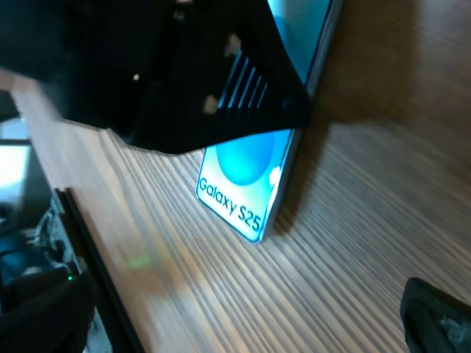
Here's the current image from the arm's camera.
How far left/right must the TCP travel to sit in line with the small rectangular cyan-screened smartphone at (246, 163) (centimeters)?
0.2 left
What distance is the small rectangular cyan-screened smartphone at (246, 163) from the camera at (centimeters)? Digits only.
18.6
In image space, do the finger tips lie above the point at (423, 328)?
yes
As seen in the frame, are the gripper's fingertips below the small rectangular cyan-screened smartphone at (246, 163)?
yes
